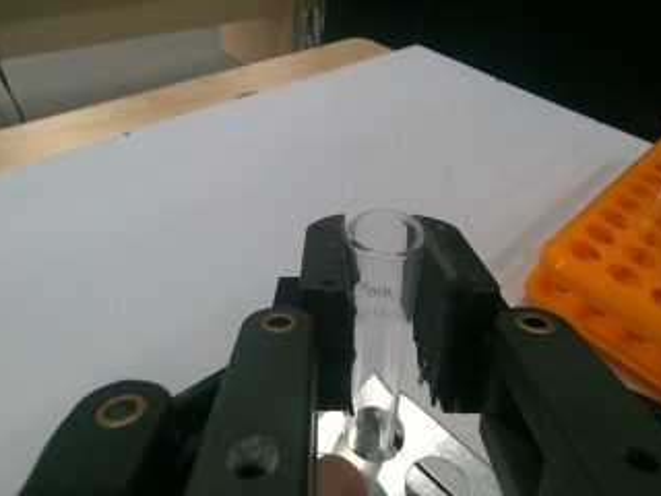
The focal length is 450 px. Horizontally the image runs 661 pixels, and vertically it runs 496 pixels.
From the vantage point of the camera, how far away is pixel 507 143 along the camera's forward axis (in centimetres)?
42.0

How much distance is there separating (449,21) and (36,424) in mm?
1322

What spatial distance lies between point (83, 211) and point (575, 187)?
1.252ft

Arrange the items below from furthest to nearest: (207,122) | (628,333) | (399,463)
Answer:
(207,122), (628,333), (399,463)

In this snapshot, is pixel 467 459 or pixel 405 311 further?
pixel 467 459

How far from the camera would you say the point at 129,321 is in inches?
9.53

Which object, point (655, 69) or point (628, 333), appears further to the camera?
point (655, 69)

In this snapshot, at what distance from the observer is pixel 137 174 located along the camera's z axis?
0.337m

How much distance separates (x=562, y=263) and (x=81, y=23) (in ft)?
5.084

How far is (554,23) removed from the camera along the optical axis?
99.9 centimetres

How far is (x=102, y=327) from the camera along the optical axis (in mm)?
238

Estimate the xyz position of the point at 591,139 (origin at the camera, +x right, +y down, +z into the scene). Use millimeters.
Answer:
(259, -108, 441)

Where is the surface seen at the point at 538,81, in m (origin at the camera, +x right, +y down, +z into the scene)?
(0.502, -0.402, 1.075)

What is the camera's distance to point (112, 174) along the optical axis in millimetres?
334

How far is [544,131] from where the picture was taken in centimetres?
44.5

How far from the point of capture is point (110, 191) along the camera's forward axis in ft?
1.053

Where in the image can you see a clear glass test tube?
(381,331)

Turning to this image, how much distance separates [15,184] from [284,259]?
20.5 centimetres
